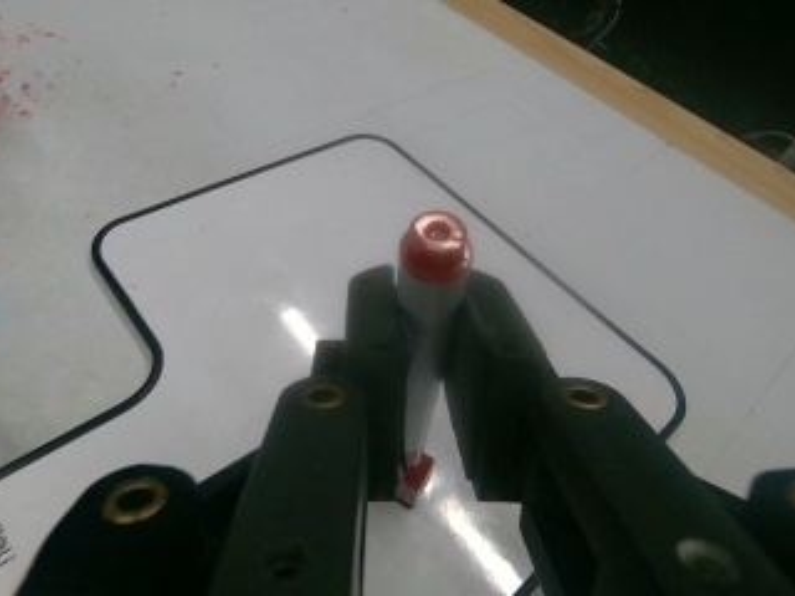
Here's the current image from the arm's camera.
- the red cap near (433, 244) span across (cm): 1.1
